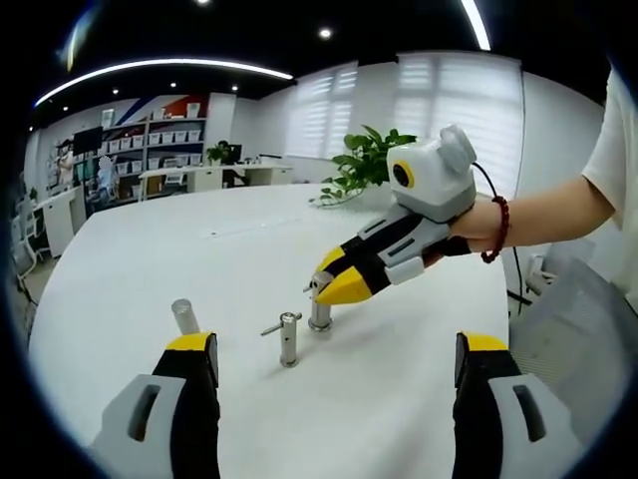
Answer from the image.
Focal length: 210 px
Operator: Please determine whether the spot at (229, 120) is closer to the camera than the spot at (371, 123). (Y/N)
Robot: N
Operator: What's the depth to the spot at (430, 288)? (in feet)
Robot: 1
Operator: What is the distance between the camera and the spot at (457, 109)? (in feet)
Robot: 6
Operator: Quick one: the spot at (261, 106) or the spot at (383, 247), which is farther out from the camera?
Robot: spot at (261, 106)
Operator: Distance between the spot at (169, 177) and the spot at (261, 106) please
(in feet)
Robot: 10
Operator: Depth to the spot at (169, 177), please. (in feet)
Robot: 11
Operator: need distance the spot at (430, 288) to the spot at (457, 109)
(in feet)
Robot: 8
